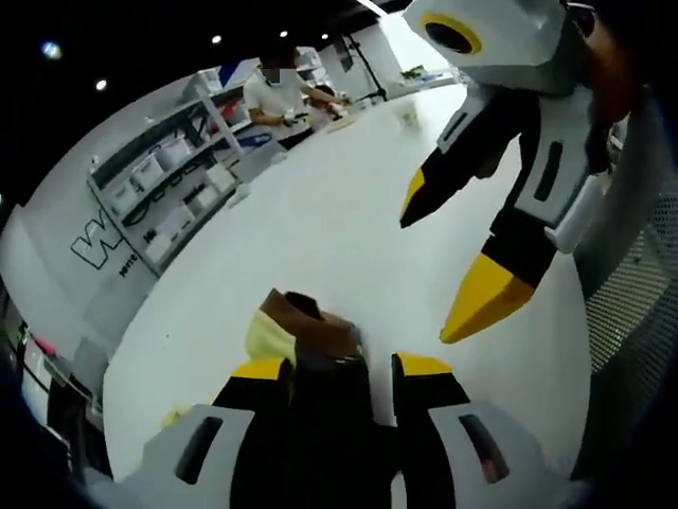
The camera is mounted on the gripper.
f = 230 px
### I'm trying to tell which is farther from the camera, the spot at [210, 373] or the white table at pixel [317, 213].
The white table at pixel [317, 213]

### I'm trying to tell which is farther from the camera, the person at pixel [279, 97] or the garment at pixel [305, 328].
The person

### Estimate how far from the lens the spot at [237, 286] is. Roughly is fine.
34 cm

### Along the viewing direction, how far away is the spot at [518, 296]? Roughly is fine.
7 cm

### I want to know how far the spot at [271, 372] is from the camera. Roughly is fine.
8 cm

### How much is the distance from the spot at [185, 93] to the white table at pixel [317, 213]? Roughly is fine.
314 cm

